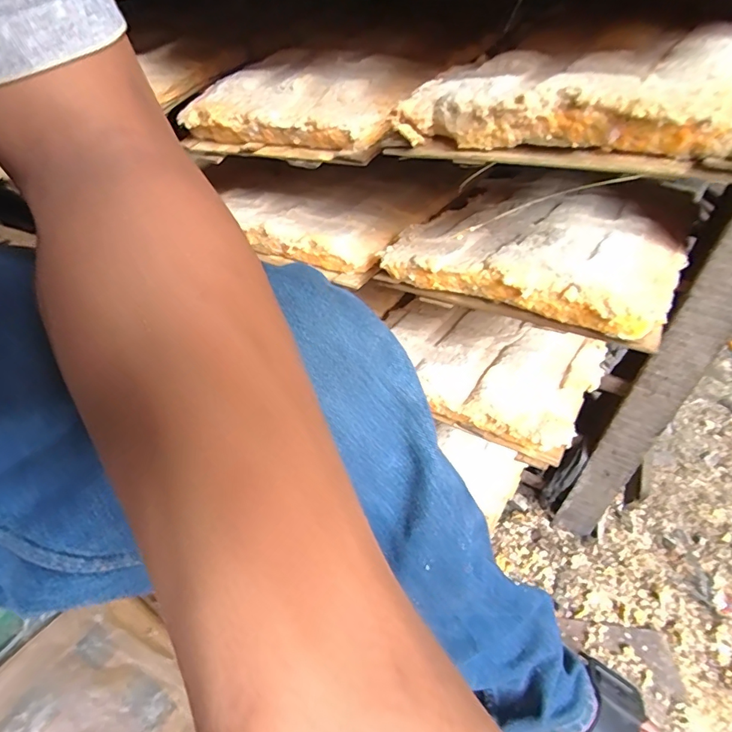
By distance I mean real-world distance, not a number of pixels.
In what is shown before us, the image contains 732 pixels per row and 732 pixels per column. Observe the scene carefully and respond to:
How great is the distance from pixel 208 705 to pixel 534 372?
434mm

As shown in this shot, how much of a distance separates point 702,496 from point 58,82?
88.1cm

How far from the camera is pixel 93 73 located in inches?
6.18

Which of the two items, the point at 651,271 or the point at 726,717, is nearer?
the point at 651,271

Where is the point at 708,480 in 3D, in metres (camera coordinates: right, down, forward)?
(0.554, 0.185, 0.735)

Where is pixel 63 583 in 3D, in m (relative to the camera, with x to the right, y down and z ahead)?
(-0.139, 0.100, 0.209)

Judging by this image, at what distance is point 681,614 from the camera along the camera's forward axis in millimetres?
558

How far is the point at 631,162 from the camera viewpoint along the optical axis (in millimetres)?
265

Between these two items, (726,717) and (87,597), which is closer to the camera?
(87,597)

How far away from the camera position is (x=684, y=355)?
17.24 inches

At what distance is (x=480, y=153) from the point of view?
305 mm

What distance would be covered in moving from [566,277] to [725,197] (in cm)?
15.2

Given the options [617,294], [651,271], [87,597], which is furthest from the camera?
[651,271]

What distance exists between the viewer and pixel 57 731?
382mm

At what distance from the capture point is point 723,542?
24.80 inches

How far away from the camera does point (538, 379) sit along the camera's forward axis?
1.479ft

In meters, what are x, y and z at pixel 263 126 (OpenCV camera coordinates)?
(-0.092, -0.215, 0.407)

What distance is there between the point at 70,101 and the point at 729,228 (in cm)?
45.7

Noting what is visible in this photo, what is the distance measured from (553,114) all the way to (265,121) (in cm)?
25.0

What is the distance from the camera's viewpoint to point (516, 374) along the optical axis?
0.456 metres

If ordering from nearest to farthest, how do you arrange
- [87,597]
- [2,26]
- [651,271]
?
[2,26], [87,597], [651,271]

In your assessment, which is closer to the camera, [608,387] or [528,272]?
[528,272]

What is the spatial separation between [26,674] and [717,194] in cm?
71.5
